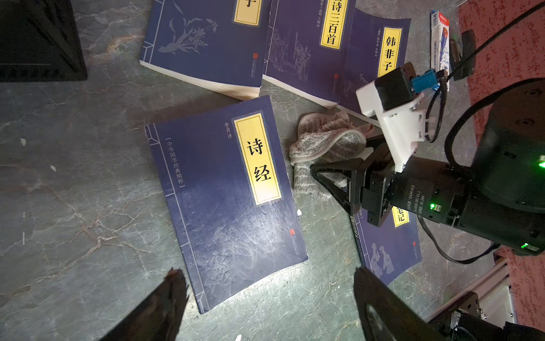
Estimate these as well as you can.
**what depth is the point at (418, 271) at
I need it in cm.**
37.9 cm

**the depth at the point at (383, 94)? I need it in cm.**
18.1 cm

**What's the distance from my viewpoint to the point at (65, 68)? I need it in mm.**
166 mm

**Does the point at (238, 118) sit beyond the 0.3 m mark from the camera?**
no

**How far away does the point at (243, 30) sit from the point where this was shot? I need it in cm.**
23.9 cm

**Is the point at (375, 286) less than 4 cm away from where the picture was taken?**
no

